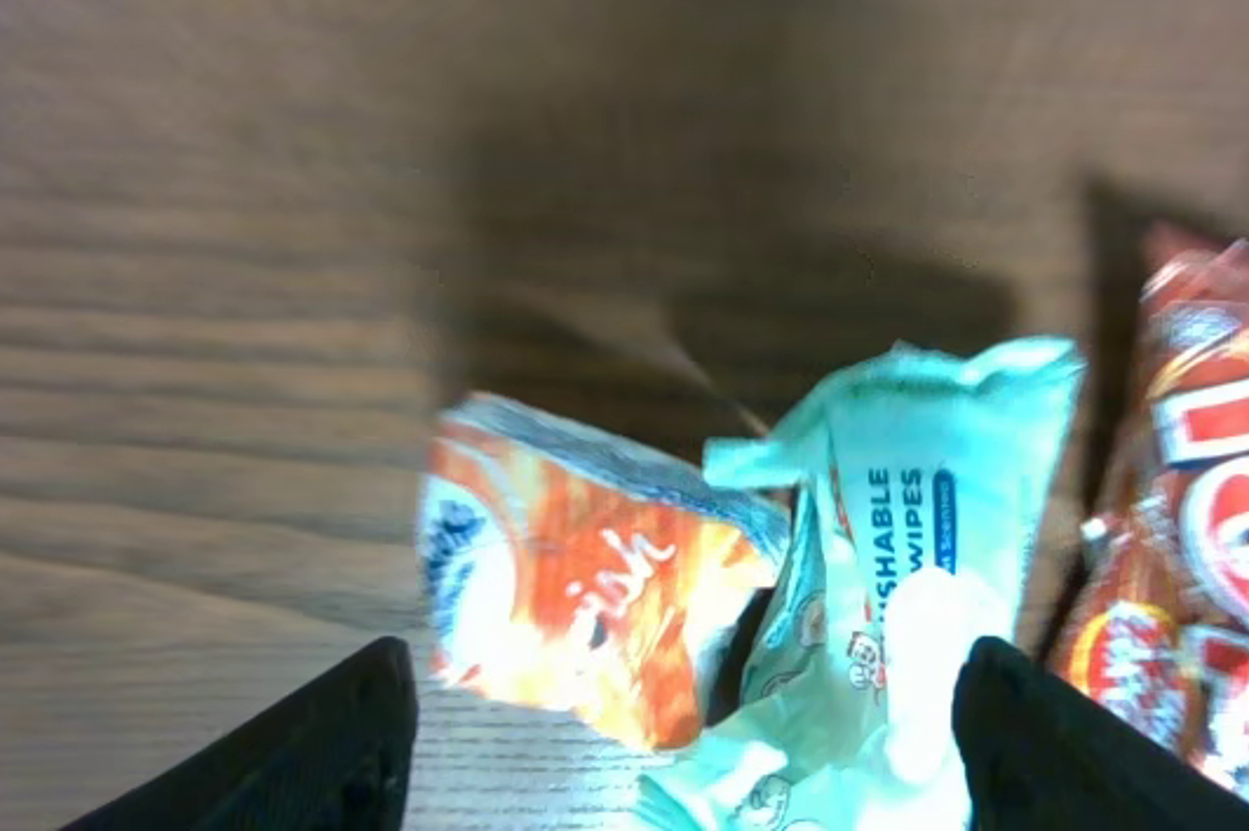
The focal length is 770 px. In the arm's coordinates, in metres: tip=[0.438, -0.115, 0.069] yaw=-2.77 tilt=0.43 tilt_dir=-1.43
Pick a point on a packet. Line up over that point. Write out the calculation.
Packet: pixel (597, 562)
Going straight down, the gripper lands at: (656, 593)
Offset right in the picture ≈ -0.010 m
Offset up in the picture ≈ 0.006 m
Picture right, in the arm's axes = (cos(yaw), sin(yaw)) = (cos(-2.77), sin(-2.77)) = (-0.932, -0.363)
Picture up, in the arm's axes = (-sin(yaw), cos(yaw)) = (0.363, -0.932)
Move = offset right × picture right + offset up × picture up = -0.010 × (-0.932, -0.363) + 0.006 × (0.363, -0.932) = (0.011, -0.002) m
New position = tip + move = (0.438, -0.115) + (0.011, -0.002) = (0.449, -0.117) m
Length of the move = √(0.011² + (-0.002)²) = 0.011 m
Lined up before the move (within 0.02 m)? 0.011 < 0.02, so yes
